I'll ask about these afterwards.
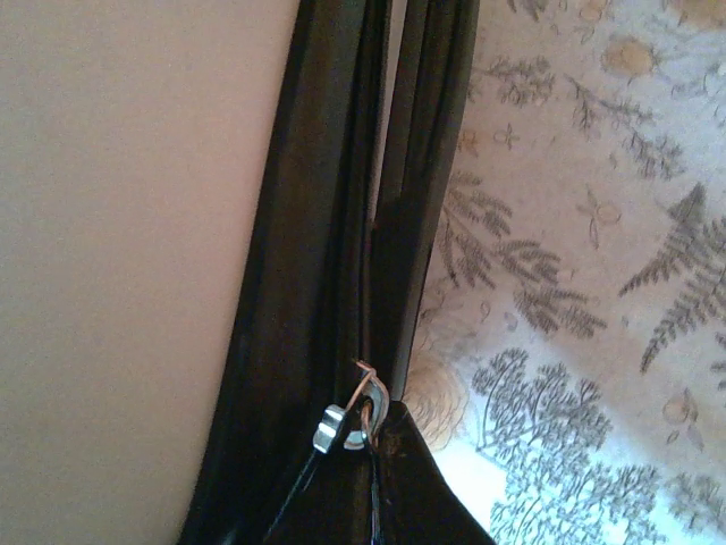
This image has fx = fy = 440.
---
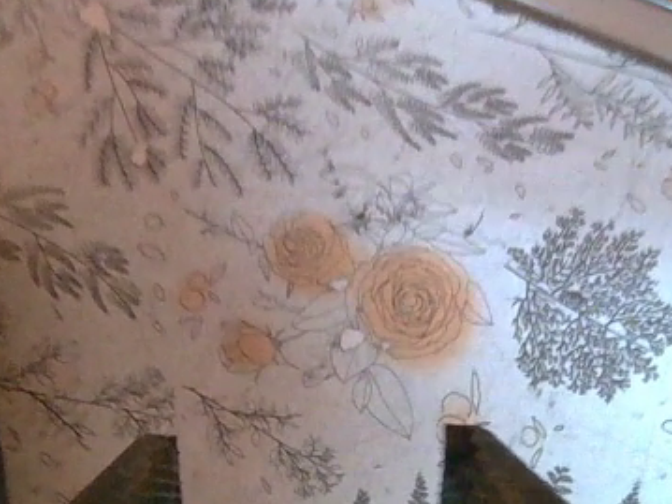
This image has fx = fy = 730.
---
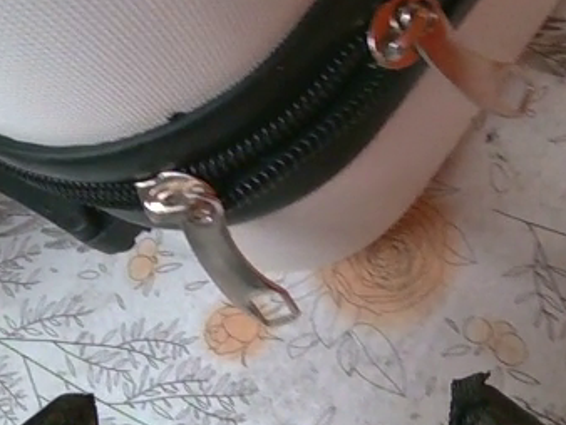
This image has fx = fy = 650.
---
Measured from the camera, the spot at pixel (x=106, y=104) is 4 inches away.
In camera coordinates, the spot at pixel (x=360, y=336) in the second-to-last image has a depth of 10 inches.
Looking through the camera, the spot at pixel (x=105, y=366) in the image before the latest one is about 10 inches away.
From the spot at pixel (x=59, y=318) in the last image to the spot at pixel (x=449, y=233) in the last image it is 6 inches.
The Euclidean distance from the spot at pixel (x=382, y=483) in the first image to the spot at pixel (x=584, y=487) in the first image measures 5 inches.
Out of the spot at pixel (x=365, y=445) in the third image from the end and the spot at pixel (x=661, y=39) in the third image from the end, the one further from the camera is the spot at pixel (x=661, y=39) in the third image from the end.
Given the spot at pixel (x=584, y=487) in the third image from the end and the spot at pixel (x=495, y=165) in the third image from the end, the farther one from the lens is the spot at pixel (x=495, y=165) in the third image from the end.
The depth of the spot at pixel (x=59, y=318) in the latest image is 10 inches.
